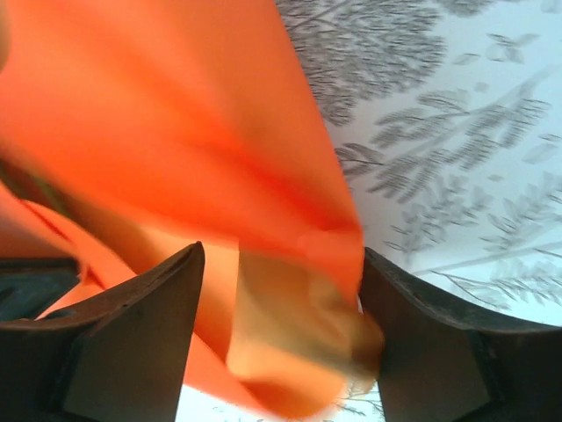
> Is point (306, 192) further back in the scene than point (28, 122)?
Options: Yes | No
No
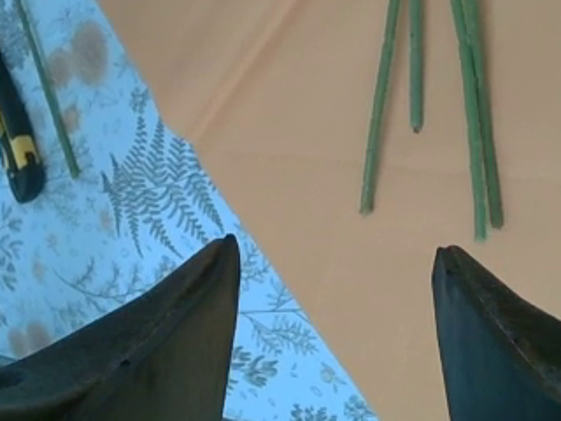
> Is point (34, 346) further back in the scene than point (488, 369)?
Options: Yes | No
Yes
